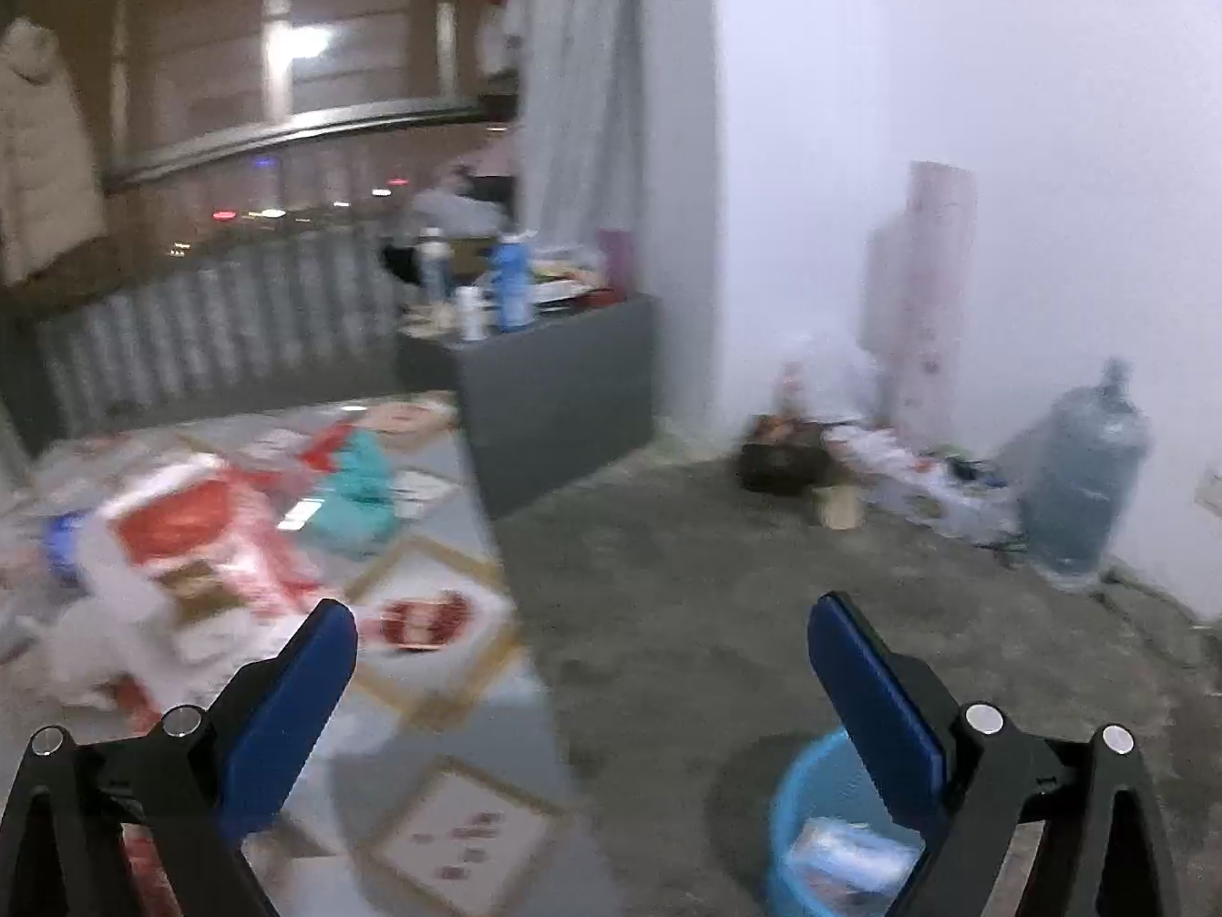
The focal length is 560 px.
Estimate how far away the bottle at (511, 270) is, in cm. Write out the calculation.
Real size ≈ 18.8 cm
Edges: (508, 235), (517, 329)
Size in the image = √((517 − 508)² + (329 − 235)²) = 94 px
Distance = focal length × real size / size in the image = 560 × 18.8 / 94 = 112.0 cm
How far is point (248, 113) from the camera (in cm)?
178.7
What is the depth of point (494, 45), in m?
1.746
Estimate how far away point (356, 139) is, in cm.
196.6
